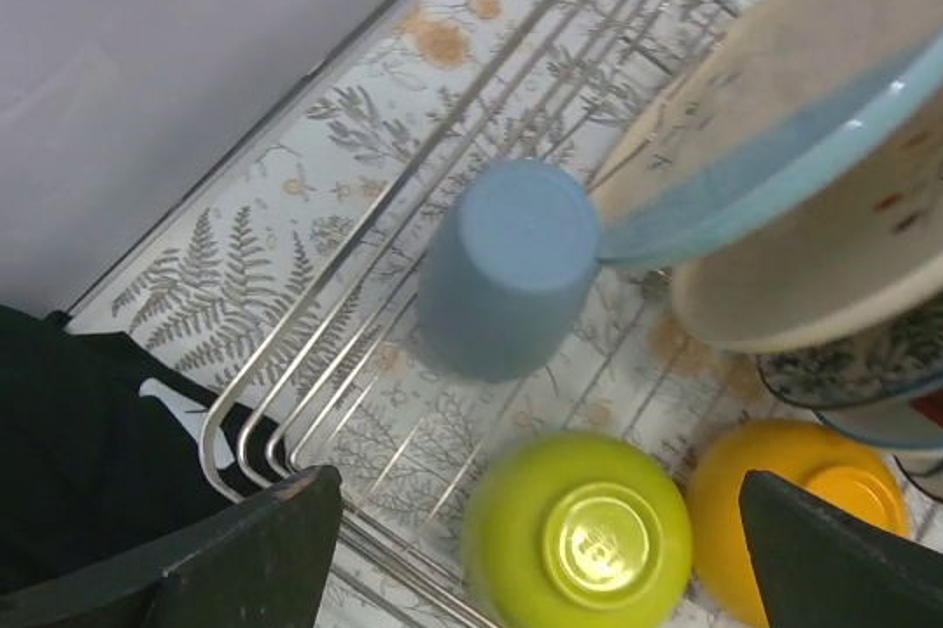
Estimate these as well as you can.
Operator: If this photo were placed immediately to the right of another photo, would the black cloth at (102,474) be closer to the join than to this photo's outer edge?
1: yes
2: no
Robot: 1: yes
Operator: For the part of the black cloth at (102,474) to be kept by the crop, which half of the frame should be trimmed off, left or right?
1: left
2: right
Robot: 2: right
